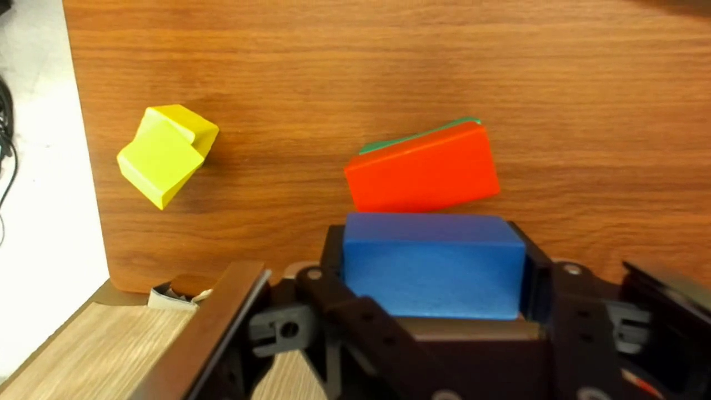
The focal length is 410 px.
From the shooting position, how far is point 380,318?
0.306 feet

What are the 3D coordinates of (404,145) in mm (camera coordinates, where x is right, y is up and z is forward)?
(21, 25, 181)

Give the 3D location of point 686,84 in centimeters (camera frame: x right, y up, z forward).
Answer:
(16.4, 5.8, 20.3)

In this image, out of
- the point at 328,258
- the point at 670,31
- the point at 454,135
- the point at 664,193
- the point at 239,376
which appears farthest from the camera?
the point at 664,193

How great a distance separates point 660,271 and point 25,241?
144.6 cm

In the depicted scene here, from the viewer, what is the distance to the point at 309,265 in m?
0.127

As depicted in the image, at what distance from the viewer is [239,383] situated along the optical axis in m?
0.102

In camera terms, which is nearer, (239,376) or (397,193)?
(239,376)

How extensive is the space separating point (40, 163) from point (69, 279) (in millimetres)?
333

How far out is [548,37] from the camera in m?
0.205

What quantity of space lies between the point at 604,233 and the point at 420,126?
0.389 feet

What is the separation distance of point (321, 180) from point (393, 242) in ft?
0.357

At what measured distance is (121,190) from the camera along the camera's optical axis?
25.9cm

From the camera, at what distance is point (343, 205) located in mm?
242

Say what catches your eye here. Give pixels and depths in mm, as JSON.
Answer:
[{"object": "orange block", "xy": [425, 171], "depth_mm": 171}, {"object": "blue block", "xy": [434, 280], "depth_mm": 142}]

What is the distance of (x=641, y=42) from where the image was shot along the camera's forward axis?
0.201 meters

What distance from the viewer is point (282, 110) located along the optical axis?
23.2 cm

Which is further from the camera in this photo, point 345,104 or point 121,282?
point 121,282
